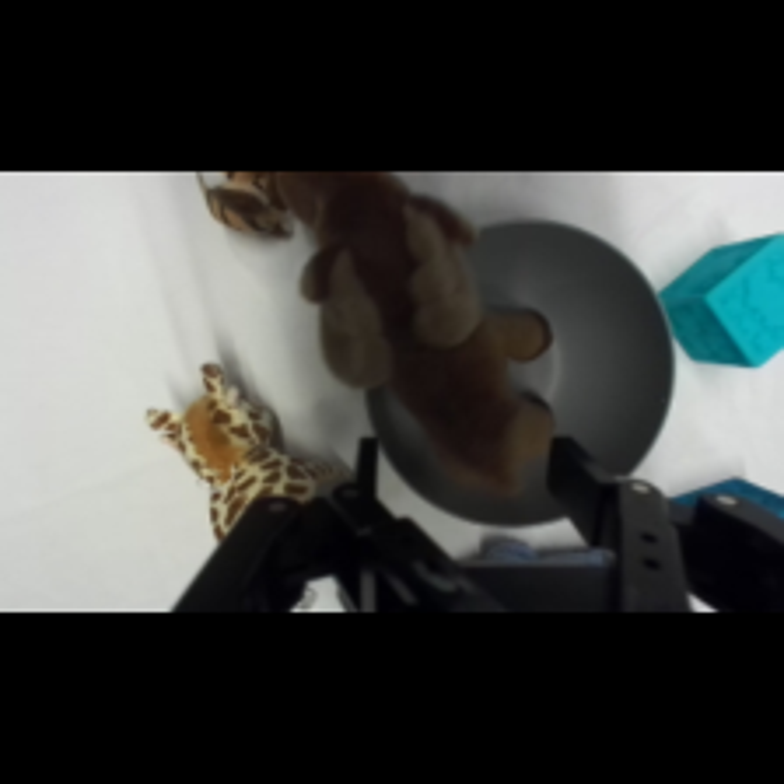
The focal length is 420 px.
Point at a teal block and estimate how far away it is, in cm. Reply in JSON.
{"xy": [729, 309], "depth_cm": 25.1}
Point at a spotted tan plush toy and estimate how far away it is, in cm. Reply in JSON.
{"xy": [229, 442], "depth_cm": 25.0}
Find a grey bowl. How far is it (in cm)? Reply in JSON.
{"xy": [607, 376], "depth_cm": 28.1}
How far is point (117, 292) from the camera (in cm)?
28.8
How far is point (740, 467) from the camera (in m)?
0.316
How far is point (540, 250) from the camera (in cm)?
24.8
